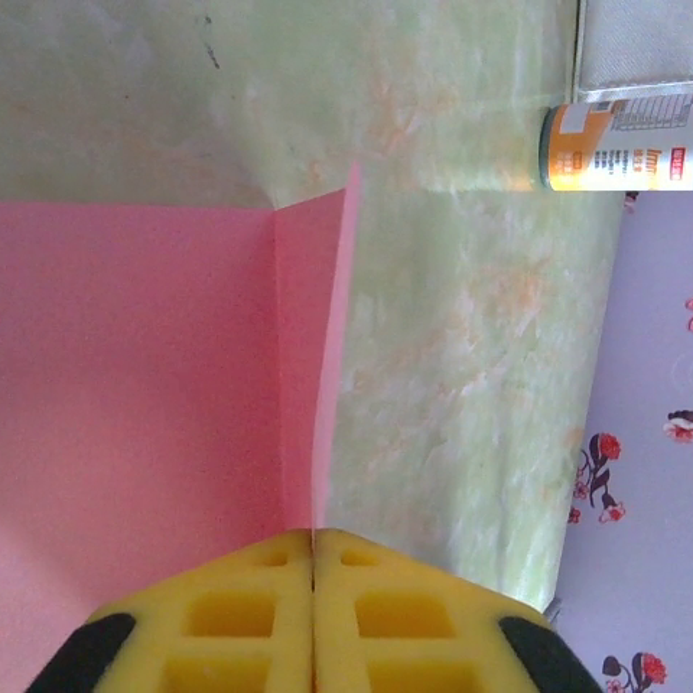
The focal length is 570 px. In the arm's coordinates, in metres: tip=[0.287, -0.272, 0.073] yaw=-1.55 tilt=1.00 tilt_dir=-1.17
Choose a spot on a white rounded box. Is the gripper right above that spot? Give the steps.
White rounded box: pixel (654, 44)
Going straight down, the gripper lands at: (101, 446)
Offset right in the image ≈ 0.368 m
Offset up in the image ≈ 0.168 m
Image right, in the arm's axes = (cos(yaw), sin(yaw)) = (cos(-1.55), sin(-1.55)) = (0.021, -1.000)
Image up, in the arm's axes = (-sin(yaw), cos(yaw)) = (1.000, 0.021)
Move = offset right × image right + offset up × image up = 0.368 × (0.021, -1.000) + 0.168 × (1.000, 0.021) = (0.176, -0.364) m
Goal = tip + move = (0.287, -0.272) + (0.176, -0.364) = (0.463, -0.636) m
Distance to move = √(0.176² + (-0.364)²) = 0.404 m
Lined up (within 0.02 m)? 0.404 ≥ 0.02, so no
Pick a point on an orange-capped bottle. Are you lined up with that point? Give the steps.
Orange-capped bottle: pixel (647, 140)
Going straight down, the gripper lands at: (101, 446)
Offset right in the image ≈ 0.310 m
Offset up in the image ≈ 0.103 m
Image right, in the arm's axes = (cos(yaw), sin(yaw)) = (cos(-1.55), sin(-1.55)) = (0.021, -1.000)
Image up, in the arm's axes = (-sin(yaw), cos(yaw)) = (1.000, 0.021)
Move = offset right × image right + offset up × image up = 0.310 × (0.021, -1.000) + 0.103 × (1.000, 0.021) = (0.110, -0.308) m
Goal = tip + move = (0.287, -0.272) + (0.110, -0.308) = (0.397, -0.580) m
Distance to move = √(0.110² + (-0.308)²) = 0.327 m
Lined up (within 0.02 m)? 0.327 ≥ 0.02, so no
